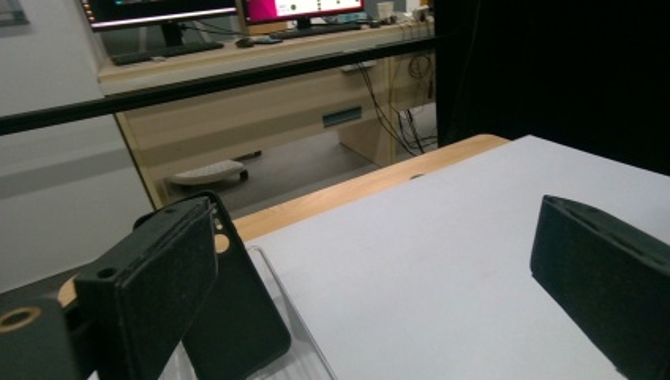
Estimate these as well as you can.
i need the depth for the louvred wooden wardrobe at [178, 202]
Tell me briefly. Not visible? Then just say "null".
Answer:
null
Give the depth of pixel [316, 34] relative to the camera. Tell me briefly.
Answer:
5.3 feet.
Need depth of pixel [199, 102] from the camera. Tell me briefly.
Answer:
About 4.4 feet from the camera.
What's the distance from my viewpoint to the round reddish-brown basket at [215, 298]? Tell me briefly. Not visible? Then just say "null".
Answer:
null
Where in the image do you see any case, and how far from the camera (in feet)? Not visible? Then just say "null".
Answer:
[237, 315], 1.0 feet
